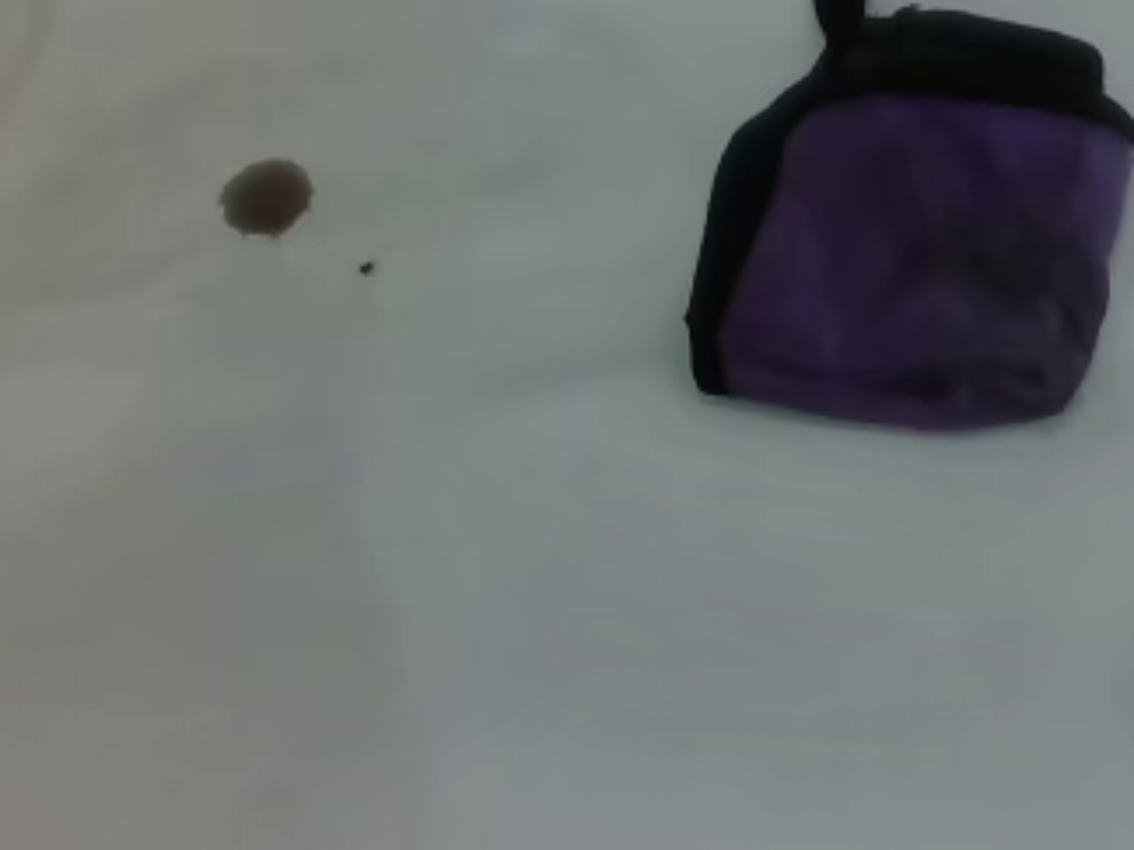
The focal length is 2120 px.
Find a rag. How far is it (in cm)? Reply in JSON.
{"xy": [918, 232], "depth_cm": 55.2}
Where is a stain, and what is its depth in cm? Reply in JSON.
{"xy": [260, 194], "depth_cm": 59.4}
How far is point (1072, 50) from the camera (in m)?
0.589
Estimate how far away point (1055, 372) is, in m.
0.529
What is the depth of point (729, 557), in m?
0.524
